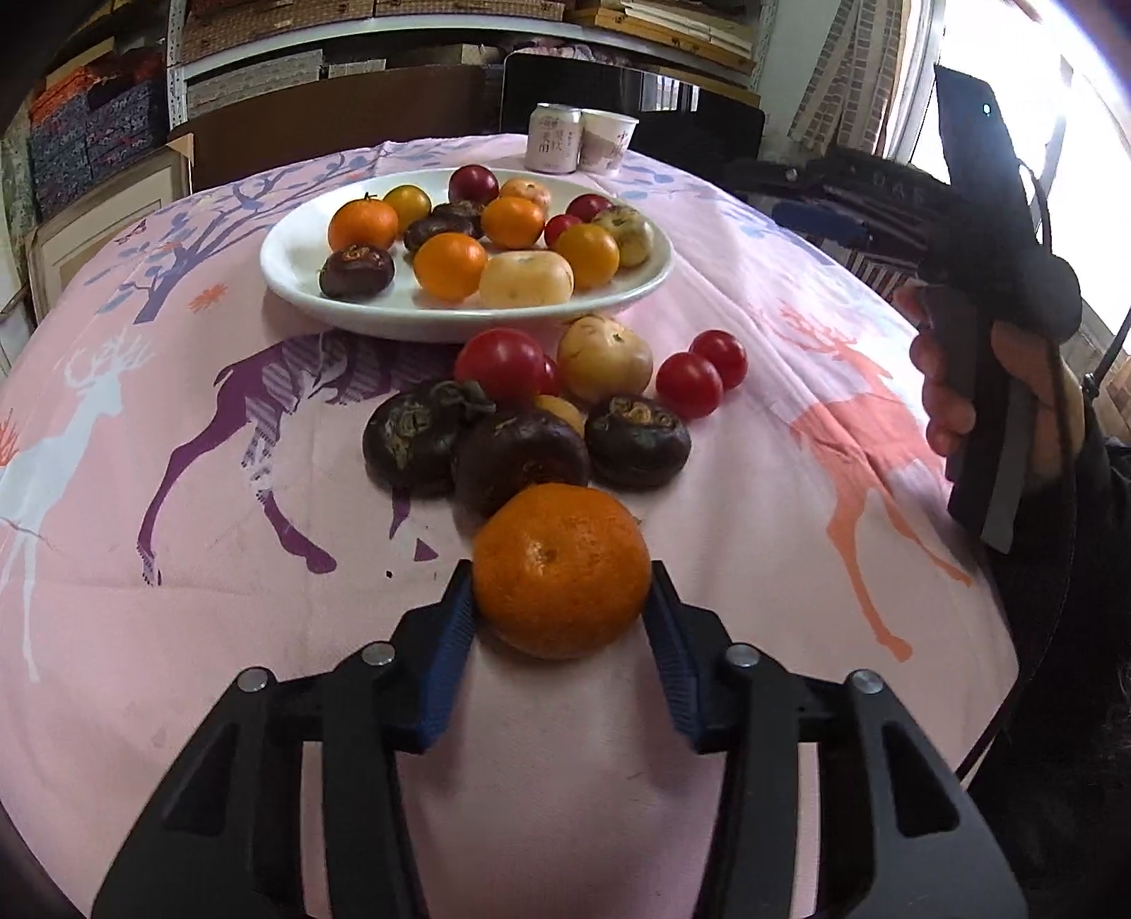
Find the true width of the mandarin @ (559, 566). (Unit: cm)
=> 4.5 centimeters.
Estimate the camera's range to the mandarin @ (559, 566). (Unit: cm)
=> 9.8 centimeters.
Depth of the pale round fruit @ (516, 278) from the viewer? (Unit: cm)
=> 17.8 centimeters.
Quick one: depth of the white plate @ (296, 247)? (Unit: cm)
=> 21.3 centimeters.
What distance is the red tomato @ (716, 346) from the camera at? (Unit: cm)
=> 19.3 centimeters.
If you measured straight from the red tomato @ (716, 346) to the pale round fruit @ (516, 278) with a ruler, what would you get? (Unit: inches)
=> 3.9 inches.
